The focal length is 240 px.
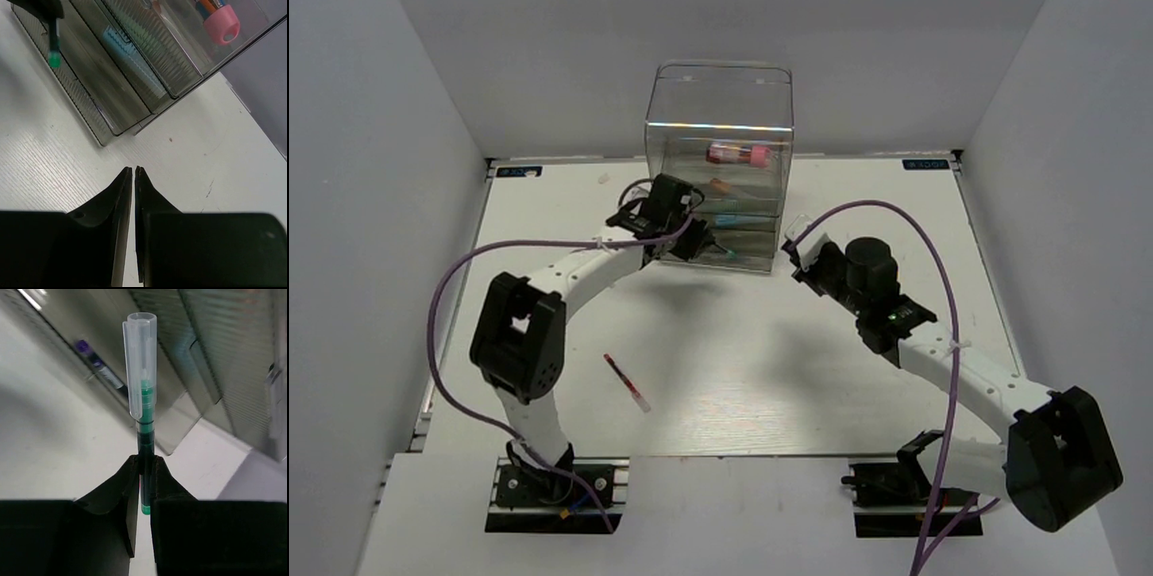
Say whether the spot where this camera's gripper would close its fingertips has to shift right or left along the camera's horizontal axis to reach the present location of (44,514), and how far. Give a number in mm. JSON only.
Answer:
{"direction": "left", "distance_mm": 16}

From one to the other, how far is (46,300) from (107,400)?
0.108 m

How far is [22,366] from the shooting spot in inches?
7.55

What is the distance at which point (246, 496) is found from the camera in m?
0.674

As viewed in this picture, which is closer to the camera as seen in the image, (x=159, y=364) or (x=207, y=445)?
(x=159, y=364)

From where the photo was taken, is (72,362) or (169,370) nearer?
(72,362)

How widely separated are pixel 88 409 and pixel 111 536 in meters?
0.200

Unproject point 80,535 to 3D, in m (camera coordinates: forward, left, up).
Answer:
(0.049, 0.013, -0.021)

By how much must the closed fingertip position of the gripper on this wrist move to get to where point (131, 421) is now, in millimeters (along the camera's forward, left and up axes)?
(150, 17, 32)

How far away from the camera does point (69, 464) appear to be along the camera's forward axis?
0.884 feet

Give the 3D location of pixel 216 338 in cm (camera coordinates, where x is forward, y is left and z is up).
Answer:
(12.9, -4.1, 5.2)

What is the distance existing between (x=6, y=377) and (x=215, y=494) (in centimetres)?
60.0

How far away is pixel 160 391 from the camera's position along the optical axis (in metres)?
0.304

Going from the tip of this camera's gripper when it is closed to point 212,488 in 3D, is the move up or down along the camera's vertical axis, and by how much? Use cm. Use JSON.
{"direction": "down", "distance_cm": 13.0}

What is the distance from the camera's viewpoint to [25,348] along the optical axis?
187mm

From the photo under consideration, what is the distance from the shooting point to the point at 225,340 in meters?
0.125

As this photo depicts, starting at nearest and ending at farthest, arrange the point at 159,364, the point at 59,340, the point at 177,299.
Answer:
the point at 177,299, the point at 59,340, the point at 159,364

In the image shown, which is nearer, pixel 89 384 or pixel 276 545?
pixel 276 545

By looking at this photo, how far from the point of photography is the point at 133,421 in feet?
0.988

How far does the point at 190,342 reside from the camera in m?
0.154

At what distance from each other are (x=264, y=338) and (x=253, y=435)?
125mm

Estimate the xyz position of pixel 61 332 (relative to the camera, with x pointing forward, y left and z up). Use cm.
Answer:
(19.7, 6.8, 8.3)

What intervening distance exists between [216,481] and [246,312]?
556 mm

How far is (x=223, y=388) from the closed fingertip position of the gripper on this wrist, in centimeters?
8.1

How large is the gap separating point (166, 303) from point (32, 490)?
224mm

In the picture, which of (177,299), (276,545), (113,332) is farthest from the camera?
(113,332)

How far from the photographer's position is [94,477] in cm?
30.6
